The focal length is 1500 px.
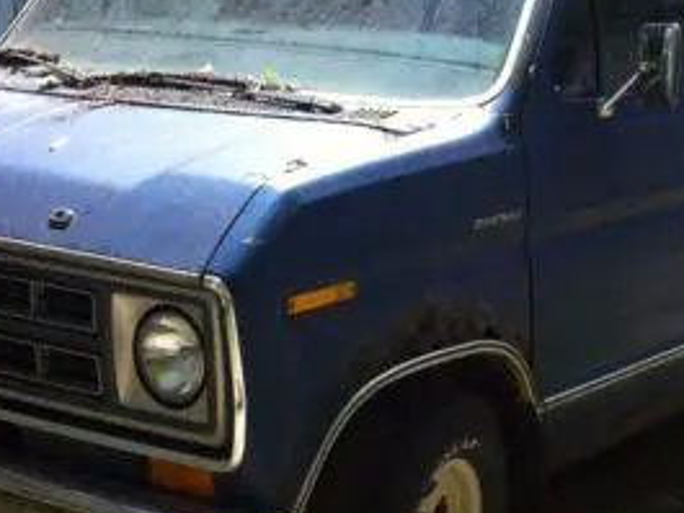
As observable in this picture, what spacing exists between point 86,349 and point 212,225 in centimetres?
42

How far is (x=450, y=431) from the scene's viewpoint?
359 cm

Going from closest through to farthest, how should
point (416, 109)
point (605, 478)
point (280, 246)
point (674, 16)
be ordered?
point (280, 246) → point (416, 109) → point (674, 16) → point (605, 478)

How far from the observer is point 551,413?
4.00 m

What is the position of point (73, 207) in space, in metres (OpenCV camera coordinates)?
(-0.58, -0.11, 3.31)

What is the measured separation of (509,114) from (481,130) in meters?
0.12

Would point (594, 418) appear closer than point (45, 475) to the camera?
No

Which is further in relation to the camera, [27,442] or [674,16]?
[674,16]

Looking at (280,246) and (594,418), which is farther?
(594,418)

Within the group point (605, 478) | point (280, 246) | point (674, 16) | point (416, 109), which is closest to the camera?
point (280, 246)

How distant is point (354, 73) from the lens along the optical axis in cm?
393

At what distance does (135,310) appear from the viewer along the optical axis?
3.20 m

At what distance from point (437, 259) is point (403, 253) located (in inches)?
4.9

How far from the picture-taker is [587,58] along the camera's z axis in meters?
4.05

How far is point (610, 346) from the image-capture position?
13.8ft

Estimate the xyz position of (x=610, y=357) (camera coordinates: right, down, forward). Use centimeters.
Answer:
(76, 29, 421)

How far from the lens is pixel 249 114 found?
12.1 ft

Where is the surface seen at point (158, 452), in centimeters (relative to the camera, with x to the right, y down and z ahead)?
(-38, 41, 324)

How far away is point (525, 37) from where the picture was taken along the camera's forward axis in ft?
12.6

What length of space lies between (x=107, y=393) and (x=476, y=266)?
939 mm

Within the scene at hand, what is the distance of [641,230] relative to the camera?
167 inches

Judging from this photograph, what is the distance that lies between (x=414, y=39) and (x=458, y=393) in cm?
96

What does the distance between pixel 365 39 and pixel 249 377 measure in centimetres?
125
